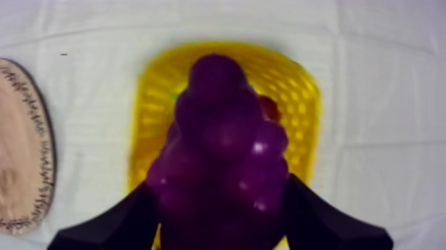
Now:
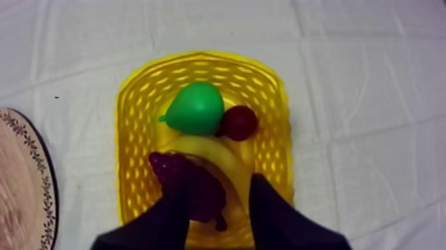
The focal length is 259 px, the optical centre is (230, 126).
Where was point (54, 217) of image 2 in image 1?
[50, 183]
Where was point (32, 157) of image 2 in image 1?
[31, 117]
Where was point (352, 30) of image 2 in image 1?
[388, 36]
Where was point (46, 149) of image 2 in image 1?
[48, 111]
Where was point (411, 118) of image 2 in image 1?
[421, 137]
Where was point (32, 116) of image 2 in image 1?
[34, 71]
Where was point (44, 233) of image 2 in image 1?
[39, 197]
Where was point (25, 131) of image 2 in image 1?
[25, 89]
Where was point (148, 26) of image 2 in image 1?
out of view
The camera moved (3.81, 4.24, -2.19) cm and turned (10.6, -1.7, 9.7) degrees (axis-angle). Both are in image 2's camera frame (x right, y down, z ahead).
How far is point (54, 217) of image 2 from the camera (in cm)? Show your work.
In image 1: (50, 183)
Lens distortion: too large to triangulate
Depth: about 30.8 cm
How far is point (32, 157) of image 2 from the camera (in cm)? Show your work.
In image 1: (31, 117)
Lens distortion: too large to triangulate
Depth: about 32.1 cm
